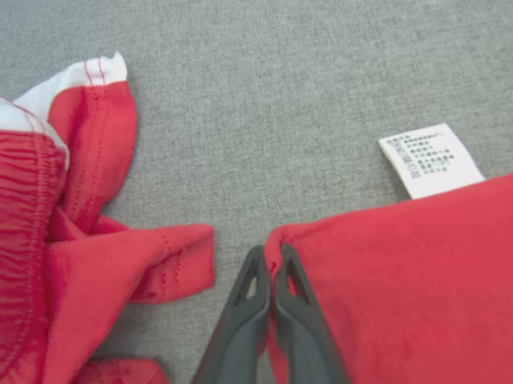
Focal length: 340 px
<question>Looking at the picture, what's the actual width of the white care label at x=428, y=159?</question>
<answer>27 mm</answer>
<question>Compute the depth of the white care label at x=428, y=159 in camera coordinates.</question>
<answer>118 mm</answer>
